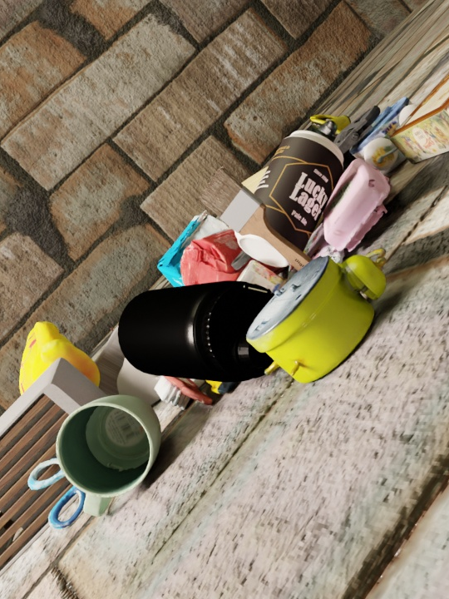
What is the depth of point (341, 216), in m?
0.760
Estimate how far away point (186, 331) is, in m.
0.635
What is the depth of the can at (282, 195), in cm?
77.4
